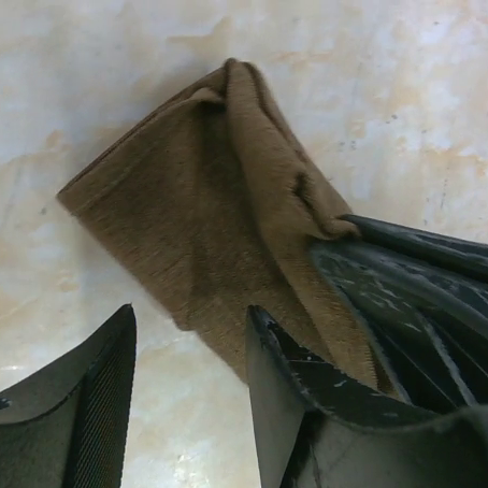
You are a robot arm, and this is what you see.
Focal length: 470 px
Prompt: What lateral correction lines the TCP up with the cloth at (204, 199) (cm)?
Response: right by 0.5

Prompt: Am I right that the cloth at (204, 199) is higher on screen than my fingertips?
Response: yes

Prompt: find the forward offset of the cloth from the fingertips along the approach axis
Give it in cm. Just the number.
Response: 4.9

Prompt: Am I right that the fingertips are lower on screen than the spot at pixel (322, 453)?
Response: no

